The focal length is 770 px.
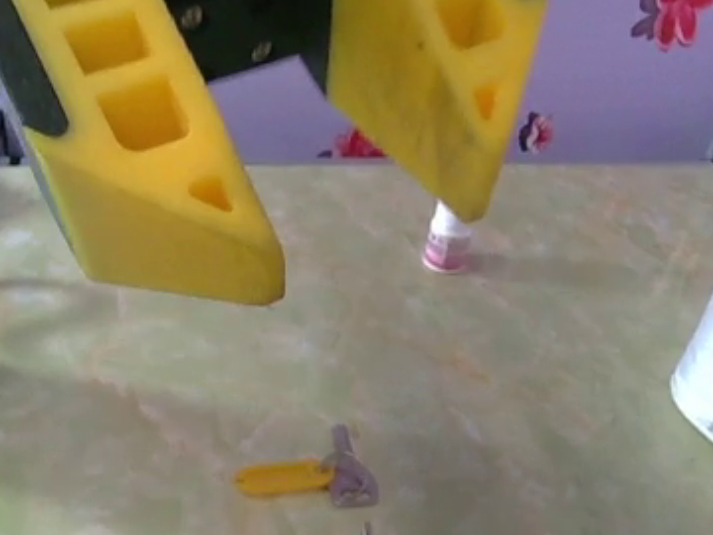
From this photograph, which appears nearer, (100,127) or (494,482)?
(100,127)

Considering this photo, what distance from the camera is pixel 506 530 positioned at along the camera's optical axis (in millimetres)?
364

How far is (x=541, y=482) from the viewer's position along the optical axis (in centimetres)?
39.2

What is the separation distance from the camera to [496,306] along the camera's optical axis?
515mm

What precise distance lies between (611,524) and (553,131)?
0.50 meters

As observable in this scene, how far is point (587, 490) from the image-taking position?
39.2 cm

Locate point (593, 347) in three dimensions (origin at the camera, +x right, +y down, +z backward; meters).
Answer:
(0.151, 0.052, -0.491)

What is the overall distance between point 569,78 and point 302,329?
0.44m

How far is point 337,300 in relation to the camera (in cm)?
49.7

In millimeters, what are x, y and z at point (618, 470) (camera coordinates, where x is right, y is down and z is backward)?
(140, 108, -405)

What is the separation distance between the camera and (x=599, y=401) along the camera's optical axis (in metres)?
0.45

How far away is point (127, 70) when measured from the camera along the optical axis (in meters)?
0.11

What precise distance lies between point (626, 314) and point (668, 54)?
0.37 m

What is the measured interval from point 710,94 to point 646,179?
0.580ft

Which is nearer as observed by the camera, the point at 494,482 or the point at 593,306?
the point at 494,482

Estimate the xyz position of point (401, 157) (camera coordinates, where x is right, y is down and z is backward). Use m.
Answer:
(0.009, -0.022, -0.154)

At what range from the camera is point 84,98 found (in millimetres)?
109

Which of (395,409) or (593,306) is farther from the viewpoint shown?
(593,306)

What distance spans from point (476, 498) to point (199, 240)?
30.3 centimetres

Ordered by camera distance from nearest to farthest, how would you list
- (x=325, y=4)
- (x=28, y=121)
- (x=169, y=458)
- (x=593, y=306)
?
(x=28, y=121)
(x=325, y=4)
(x=169, y=458)
(x=593, y=306)

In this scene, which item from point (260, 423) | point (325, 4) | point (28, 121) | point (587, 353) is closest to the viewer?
point (28, 121)

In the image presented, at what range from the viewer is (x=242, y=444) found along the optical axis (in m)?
0.39

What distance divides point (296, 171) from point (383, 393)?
0.26 meters
